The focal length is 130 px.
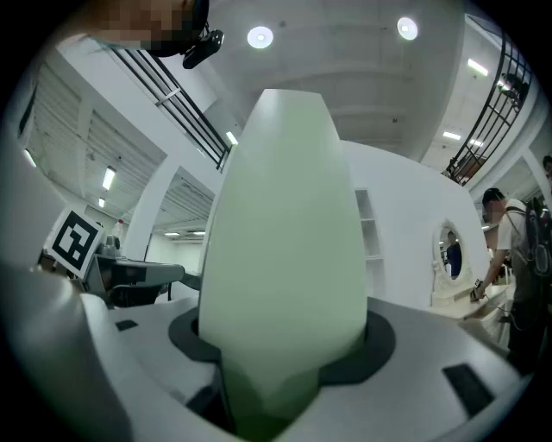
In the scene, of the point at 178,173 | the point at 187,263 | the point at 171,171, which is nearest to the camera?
the point at 171,171

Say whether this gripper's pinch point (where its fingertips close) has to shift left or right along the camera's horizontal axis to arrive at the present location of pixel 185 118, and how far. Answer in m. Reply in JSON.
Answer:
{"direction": "left", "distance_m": 1.771}

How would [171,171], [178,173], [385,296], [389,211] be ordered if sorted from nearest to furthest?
1. [385,296]
2. [389,211]
3. [171,171]
4. [178,173]

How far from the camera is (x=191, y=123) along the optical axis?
1.918m

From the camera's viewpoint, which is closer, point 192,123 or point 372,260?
point 372,260

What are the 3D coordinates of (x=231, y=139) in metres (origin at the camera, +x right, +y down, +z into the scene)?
(-1.656, -2.917, 4.067)

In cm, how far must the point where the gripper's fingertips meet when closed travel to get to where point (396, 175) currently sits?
192.8

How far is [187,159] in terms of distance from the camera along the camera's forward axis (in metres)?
1.558

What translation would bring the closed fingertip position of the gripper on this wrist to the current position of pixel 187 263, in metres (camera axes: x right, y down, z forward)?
(-3.676, 1.681, 4.454)

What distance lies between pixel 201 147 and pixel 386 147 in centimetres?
604.0

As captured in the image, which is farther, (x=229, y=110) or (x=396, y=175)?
(x=229, y=110)

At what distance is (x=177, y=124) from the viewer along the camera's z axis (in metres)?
1.699

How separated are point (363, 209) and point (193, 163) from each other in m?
2.295

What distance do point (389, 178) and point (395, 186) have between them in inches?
4.99

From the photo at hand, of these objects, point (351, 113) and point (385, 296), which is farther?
point (351, 113)

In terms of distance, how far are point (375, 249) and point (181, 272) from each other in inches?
47.55

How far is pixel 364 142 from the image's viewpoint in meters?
3.852

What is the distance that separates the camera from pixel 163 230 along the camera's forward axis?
4.259 metres

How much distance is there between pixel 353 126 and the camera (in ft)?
11.338

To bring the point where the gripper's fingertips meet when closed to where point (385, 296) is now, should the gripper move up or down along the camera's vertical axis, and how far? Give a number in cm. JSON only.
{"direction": "down", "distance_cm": 56.8}

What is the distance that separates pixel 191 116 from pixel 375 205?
341.9 cm

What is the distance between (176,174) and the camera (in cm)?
166.7

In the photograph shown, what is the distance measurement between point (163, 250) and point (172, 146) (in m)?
5.215

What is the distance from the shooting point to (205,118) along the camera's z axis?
2104mm

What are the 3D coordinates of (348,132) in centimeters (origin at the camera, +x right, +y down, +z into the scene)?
(244.6, -306.5, 367.4)

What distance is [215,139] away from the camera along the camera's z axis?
98.17 inches

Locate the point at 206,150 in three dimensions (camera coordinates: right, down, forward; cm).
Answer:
(-138.1, -136.5, 216.1)
